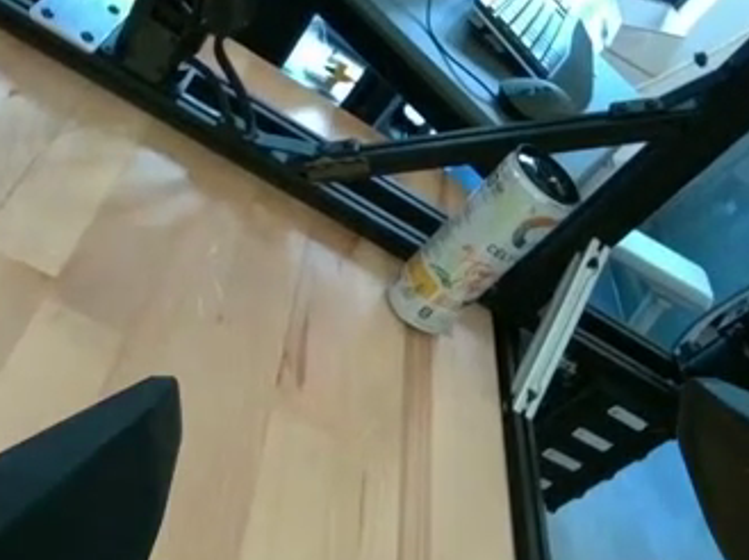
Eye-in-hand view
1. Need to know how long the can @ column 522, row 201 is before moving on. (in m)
0.159
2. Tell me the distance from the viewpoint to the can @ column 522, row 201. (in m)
0.487
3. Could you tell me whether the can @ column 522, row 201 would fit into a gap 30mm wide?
no
